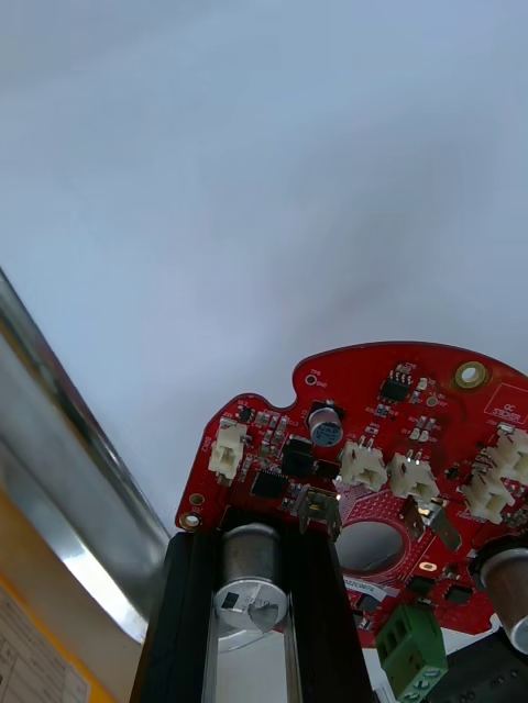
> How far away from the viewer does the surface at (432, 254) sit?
16.5 centimeters
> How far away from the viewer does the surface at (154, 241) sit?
14.6 centimeters
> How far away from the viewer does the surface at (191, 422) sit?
16.9 centimeters
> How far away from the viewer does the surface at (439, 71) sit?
14.5 centimeters
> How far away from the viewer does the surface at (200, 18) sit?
12.8 centimeters
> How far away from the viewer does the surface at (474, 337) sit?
18.1 centimeters
